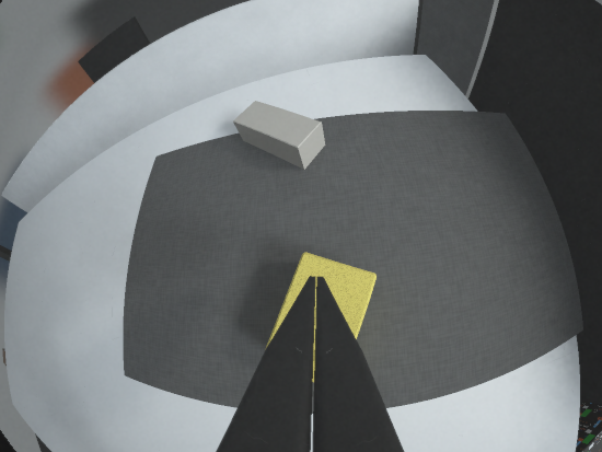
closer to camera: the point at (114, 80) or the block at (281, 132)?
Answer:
the block at (281, 132)
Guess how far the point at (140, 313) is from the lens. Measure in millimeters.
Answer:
264 millimeters
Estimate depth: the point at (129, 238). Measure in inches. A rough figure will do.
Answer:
13 inches
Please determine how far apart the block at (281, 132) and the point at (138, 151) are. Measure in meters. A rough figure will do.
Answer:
0.35 meters
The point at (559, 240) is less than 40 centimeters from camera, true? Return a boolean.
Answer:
true
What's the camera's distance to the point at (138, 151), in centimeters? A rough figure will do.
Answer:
41 centimeters
